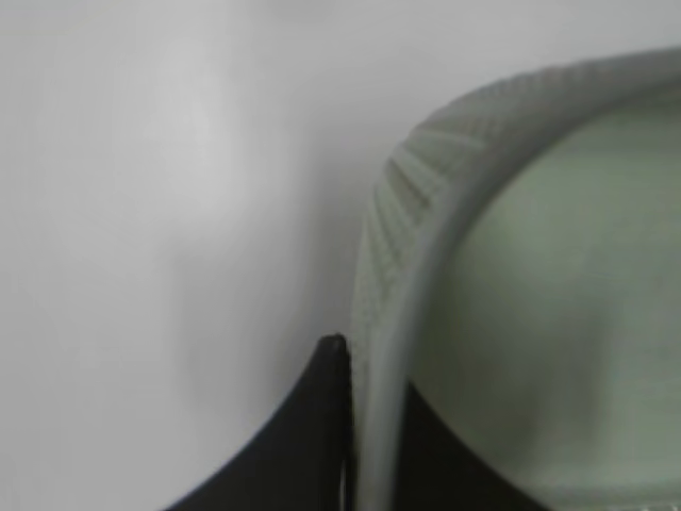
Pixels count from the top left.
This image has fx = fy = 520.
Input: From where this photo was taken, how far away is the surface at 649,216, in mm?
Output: About 179 mm.
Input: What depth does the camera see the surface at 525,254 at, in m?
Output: About 0.176 m.
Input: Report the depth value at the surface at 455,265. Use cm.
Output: About 17.4 cm.
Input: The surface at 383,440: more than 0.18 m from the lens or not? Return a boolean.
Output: False
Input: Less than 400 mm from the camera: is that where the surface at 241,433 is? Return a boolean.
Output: True
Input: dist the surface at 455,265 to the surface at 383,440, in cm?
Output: About 10.4 cm.
